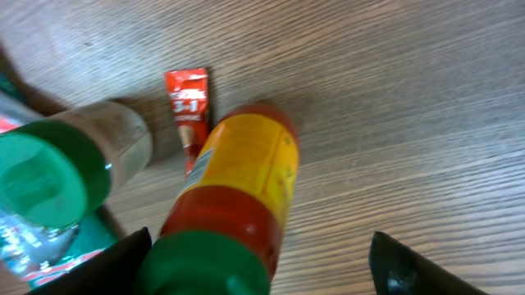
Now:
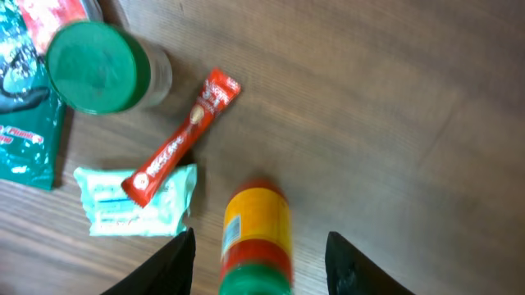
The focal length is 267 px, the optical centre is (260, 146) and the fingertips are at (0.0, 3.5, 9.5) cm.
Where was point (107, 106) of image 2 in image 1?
[78, 208]
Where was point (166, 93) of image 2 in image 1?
[147, 137]
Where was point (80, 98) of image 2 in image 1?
[55, 217]
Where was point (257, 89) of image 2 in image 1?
[224, 55]
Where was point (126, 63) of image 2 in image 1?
[52, 160]
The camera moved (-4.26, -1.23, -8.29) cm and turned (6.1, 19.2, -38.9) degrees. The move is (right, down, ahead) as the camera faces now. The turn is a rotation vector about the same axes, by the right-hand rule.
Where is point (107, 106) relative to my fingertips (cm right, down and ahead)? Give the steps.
In image 1: (78, 208)
Lens distortion: small
With the camera's turn undone = (78, 208) rotated by (-6.1, -19.2, 38.9) degrees = (-105, 47)
Disparity in x = -105 - 107 = -212 px
Pixels from centre = -105 - 260 = -365 px
Depth = (focal length * move right - pixels from centre * move ahead) / disparity = (267 * (-4.26) - (-365) * (-8.29)) / (-212) = (-1137.42 - 3025.85) / (-212) = -4163.27 / (-212) = 19.6 cm
Right of the camera = (x - centre x) * depth / focal length = (107 - 260) * 19.6 / 267 = -11.2 cm
Down from the camera = (y - centre y) * depth / focal length = (106 - 146) * 19.6 / 267 = -2.9 cm
From the fingertips = (right, down, depth) - fingertips = (-11.2, -2.9, 19.6) - (0.0, 3.5, 9.5) = (-11.2, -6.4, 10.1) cm
Between the fingers? no
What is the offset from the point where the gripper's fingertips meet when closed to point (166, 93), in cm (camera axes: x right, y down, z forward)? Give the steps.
In image 1: (147, 137)
Lens distortion: small
With the camera's turn undone = (147, 137) rotated by (-6.1, -19.2, 38.9) degrees = (60, 48)
Disparity in x = 60 - 166 = -106 px
Pixels from centre = 60 - 260 = -200 px
Depth = (focal length * move right - pixels from centre * move ahead) / disparity = (267 * (-4.26) - (-200) * (-8.29)) / (-106) = (-1137.42 - 1658) / (-106) = -2795.42 / (-106) = 26.4 cm
Right of the camera = (x - centre x) * depth / focal length = (166 - 260) * 26.4 / 267 = -9.3 cm
Down from the camera = (y - centre y) * depth / focal length = (93 - 146) * 26.4 / 267 = -5.2 cm
From the fingertips = (right, down, depth) - fingertips = (-9.3, -5.2, 26.4) - (0.0, 3.5, 9.5) = (-9.3, -8.7, 16.9) cm
Between the fingers? no
